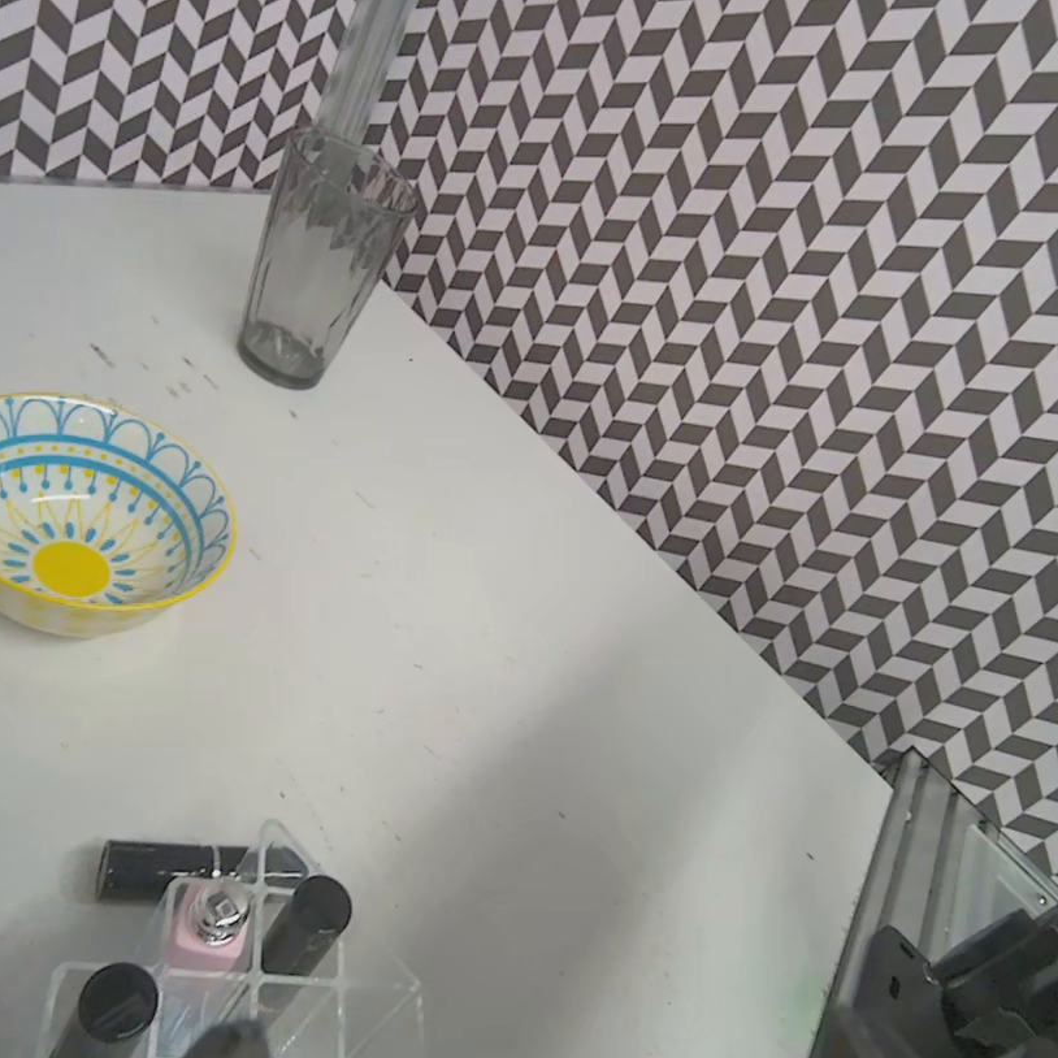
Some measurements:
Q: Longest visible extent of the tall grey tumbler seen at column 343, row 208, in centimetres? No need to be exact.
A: Maybe 15 cm.
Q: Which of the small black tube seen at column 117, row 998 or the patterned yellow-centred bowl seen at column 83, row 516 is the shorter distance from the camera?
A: Looks like the small black tube.
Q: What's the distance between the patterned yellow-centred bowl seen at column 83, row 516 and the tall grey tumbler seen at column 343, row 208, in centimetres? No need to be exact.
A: Best guess: 23 cm.
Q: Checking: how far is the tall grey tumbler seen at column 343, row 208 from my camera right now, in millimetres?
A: Around 522 mm.
